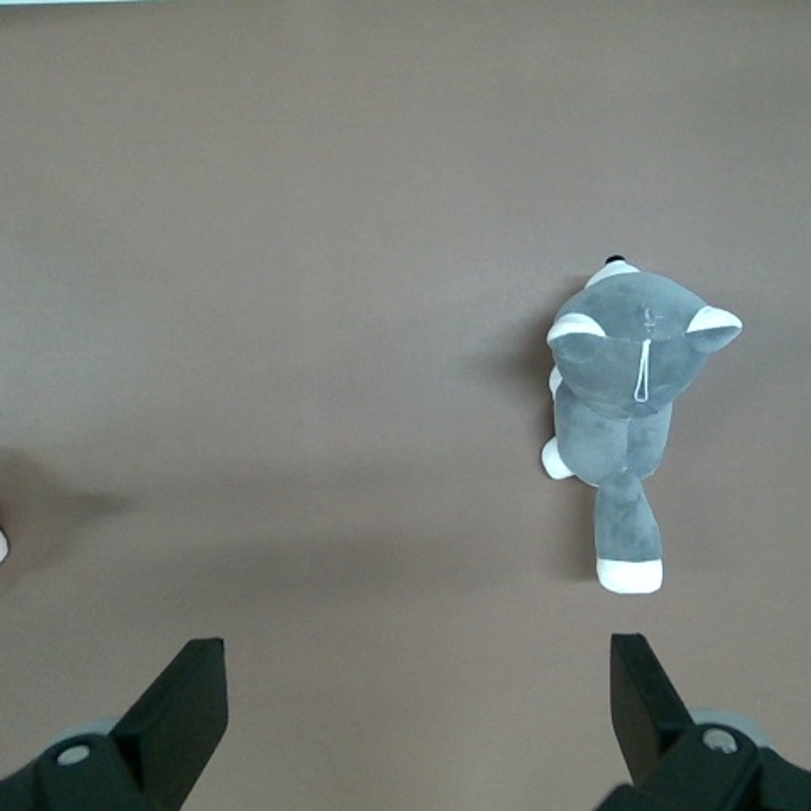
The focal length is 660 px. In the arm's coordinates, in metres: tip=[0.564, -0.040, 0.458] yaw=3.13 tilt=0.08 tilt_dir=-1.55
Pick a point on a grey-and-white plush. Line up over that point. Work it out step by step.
Grey-and-white plush: pixel (636, 337)
Where the gripper would land: (447, 454)
Gap right in the picture ≈ 0.137 m
Gap up in the picture ≈ 0.099 m
Picture right, in the arm's axes = (cos(yaw), sin(yaw)) = (cos(3.13), sin(3.13)) = (-1.000, 0.012)
Picture up, in the arm's axes = (-sin(yaw), cos(yaw)) = (-0.012, -1.000)
Move = gap right · picture right + gap up · picture up = 0.137 · (-1.000, 0.012) + 0.099 · (-0.012, -1.000) = (-0.138, -0.097) m
New position = tip + move = (0.564, -0.040) + (-0.138, -0.097) = (0.426, -0.137) m
Length of the move = √((-0.138)² + (-0.097)²) = 0.169 m
Lined up before moving (within 0.02 m)? 0.169 ≥ 0.02, so no
